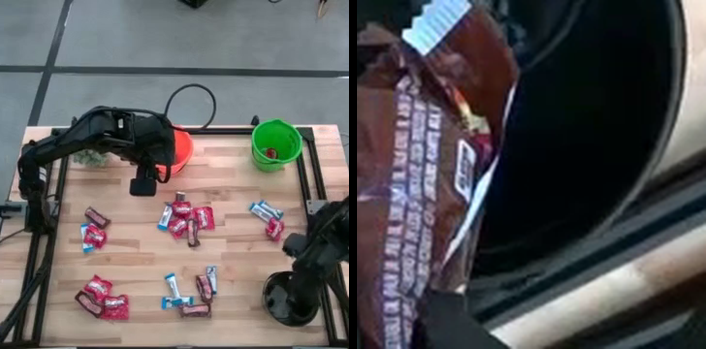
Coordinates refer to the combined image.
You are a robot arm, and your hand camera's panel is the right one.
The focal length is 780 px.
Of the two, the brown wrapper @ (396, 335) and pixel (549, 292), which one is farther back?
pixel (549, 292)
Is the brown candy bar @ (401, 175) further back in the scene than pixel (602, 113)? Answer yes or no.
No.
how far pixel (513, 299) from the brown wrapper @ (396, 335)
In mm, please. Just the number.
293
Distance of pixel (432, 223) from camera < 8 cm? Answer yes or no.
No.
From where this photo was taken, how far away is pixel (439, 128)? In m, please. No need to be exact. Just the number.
0.11
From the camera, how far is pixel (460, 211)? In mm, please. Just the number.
108
